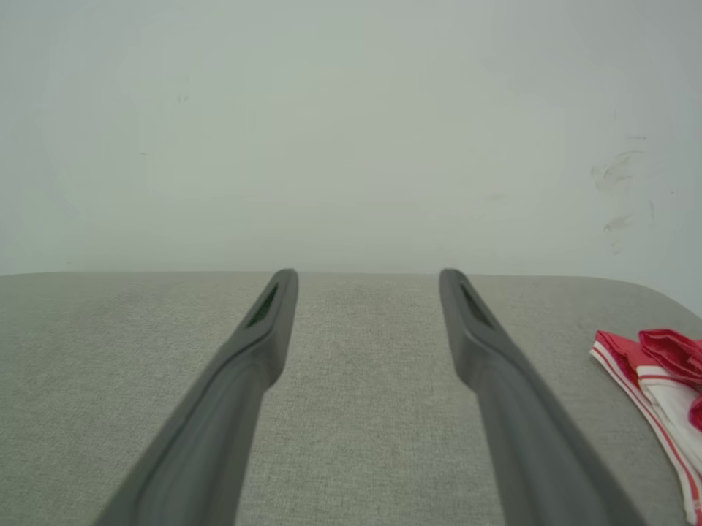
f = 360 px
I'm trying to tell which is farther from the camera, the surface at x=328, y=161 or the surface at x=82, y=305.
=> the surface at x=328, y=161
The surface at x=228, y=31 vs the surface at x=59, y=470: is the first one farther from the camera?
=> yep
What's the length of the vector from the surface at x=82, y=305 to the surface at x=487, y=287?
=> 509 mm
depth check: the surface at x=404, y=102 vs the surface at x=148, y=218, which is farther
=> the surface at x=148, y=218
